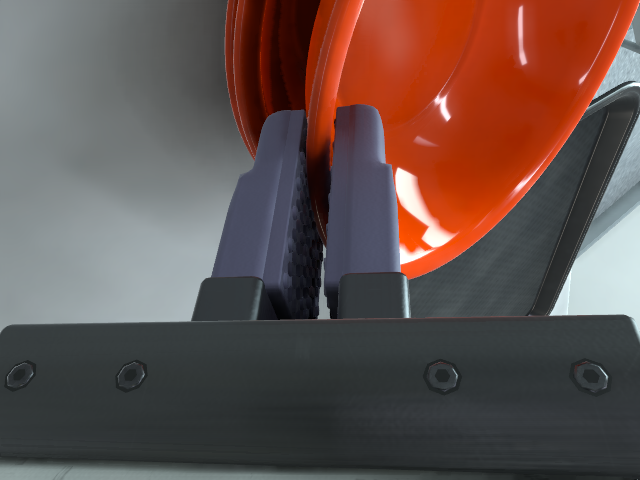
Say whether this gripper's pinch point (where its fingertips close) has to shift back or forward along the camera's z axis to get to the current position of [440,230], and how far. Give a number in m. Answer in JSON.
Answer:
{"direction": "forward", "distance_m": 0.060}

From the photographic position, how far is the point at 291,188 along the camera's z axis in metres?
0.098

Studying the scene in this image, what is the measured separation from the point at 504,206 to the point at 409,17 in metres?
0.087

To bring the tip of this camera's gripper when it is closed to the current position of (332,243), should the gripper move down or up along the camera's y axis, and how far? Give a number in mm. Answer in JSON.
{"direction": "down", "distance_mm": 21}

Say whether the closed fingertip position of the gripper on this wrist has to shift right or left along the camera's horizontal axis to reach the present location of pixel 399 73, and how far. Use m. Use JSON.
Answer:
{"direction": "right", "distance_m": 0.026}

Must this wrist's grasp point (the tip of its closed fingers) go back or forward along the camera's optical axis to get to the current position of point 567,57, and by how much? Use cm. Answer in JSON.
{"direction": "forward", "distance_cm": 5.8}

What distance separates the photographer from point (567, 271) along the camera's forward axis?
514 millimetres

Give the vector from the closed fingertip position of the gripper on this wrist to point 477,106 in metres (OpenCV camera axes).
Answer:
(0.063, -0.036, 0.071)

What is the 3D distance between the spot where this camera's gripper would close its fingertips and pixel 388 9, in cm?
6.1

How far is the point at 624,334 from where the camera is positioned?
0.202ft

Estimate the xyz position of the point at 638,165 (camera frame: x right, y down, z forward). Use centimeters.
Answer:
(177.2, -41.4, 265.4)

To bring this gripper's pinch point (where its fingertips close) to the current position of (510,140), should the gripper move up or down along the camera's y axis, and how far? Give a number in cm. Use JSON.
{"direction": "up", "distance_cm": 2.2}

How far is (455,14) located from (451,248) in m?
0.087

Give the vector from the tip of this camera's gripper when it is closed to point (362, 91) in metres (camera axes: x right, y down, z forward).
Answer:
(0.012, -0.031, 0.036)

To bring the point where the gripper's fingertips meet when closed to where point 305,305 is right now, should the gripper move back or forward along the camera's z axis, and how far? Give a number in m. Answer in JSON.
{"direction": "back", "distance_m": 0.024}

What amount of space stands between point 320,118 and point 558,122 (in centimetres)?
13.9

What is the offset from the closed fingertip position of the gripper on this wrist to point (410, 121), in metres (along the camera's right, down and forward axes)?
(0.034, -0.027, 0.063)

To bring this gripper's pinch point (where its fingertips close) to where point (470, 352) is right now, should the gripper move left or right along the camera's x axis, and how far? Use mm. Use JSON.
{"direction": "right", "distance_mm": 17}

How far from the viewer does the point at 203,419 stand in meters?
0.063

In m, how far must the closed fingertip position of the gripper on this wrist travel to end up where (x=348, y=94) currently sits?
0.044
